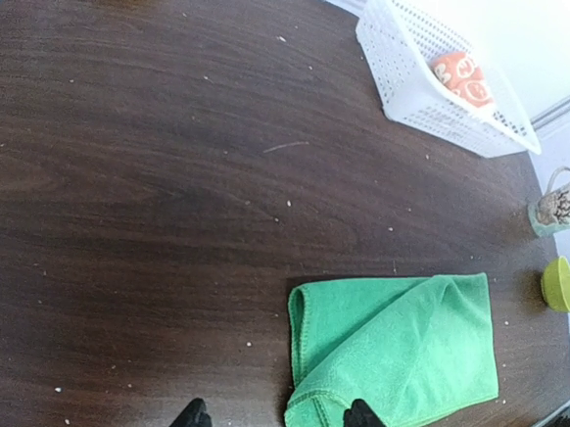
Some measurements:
Q1. Turn this picture through a half turn: is the green towel at (404, 345) then on the right or left of it?
A1. Left

Q2. If this photo were flipped top to bottom, which half would the part of the green towel at (404, 345) appear in, right or left?
A2. Right

